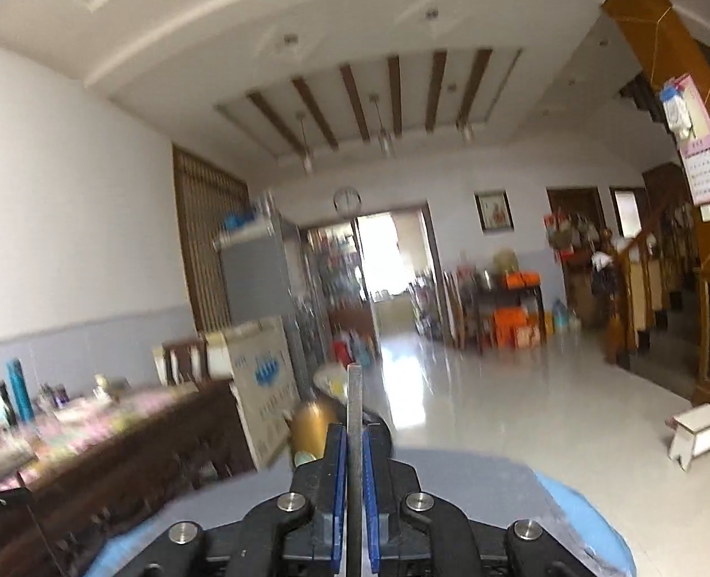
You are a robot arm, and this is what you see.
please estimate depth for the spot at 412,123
379.6 cm.
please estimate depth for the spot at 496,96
316.2 cm.
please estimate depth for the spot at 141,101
198.9 cm.
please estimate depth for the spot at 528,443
166.3 cm.
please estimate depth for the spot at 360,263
492.7 cm.
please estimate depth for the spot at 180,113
237.2 cm.
